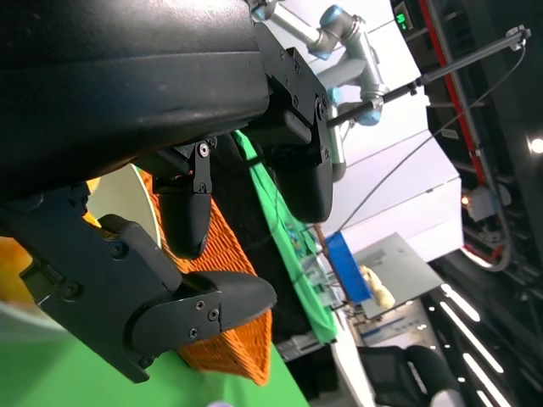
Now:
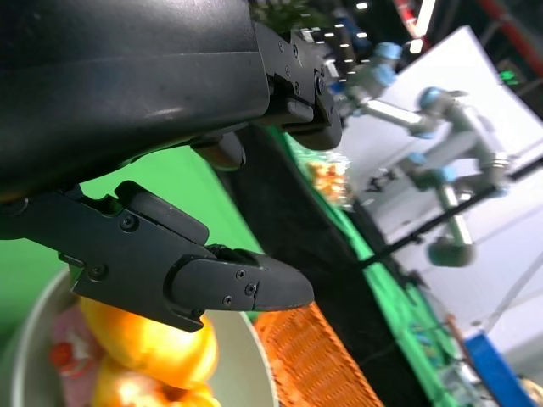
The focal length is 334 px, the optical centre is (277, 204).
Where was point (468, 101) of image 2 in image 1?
[364, 29]
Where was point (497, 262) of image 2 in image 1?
[360, 183]
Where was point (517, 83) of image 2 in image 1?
[405, 28]
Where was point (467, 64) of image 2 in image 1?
out of view
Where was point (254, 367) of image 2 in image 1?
[143, 208]
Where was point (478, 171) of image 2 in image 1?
[359, 99]
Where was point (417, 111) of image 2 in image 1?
[318, 28]
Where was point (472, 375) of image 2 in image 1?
[326, 265]
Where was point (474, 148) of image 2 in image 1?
[360, 77]
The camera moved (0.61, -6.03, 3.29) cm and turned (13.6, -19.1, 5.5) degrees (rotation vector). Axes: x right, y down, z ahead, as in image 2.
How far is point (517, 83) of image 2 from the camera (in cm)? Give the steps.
Match in image 1: (405, 28)
Lens distortion: small
Without the rotation = (405, 28) rotated by (-13.6, 19.1, -5.5) degrees = (517, 79)
Shift in y = 79 - 83 = -4 px, too small to triangulate
Depth by eye ≈ 342.6 cm
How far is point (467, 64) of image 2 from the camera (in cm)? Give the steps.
Match in image 1: out of view, so can't triangulate
Depth by eye ≈ 171.3 cm
